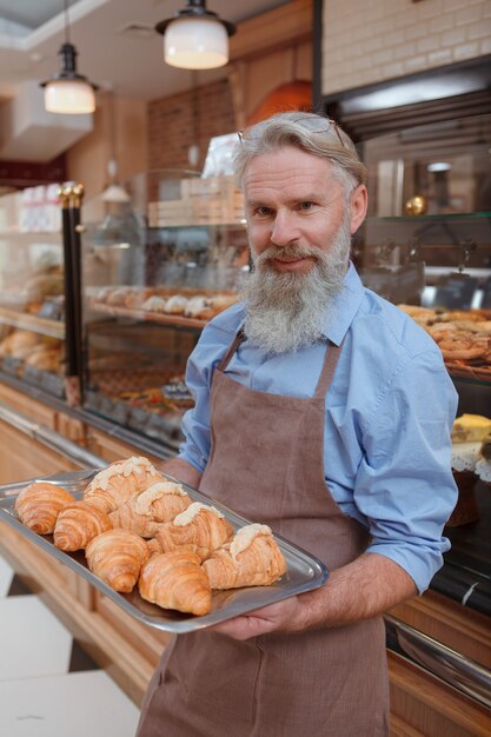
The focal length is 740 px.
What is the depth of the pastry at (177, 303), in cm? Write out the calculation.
Edges: (164, 305), (186, 305)
Real size ≈ 9.0 cm
Size in pixels = 186 - 164 = 22 px
Depth = focal length · real size / size in pixels = 740 · 9.0 / 22 = 302.7 cm
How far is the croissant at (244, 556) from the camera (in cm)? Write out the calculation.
Edges: (202, 565), (286, 565)
Real size ≈ 13.5 cm
Size in pixels = 286 - 202 = 84 px
Depth = focal length · real size / size in pixels = 740 · 13.5 / 84 = 118.9 cm
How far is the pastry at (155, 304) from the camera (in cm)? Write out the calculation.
Edges: (142, 304), (166, 303)
Real size ≈ 9.9 cm
Size in pixels = √((166 - 142)² + (304 - 303)²) = 24 px
Depth = focal length · real size / size in pixels = 740 · 9.9 / 24 = 305.2 cm
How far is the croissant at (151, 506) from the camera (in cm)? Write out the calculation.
Edges: (115, 528), (175, 483)
Real size ≈ 13.9 cm
Size in pixels = √((175 - 115)² + (528 - 483)²) = 75 px
Depth = focal length · real size / size in pixels = 740 · 13.9 / 75 = 137.1 cm
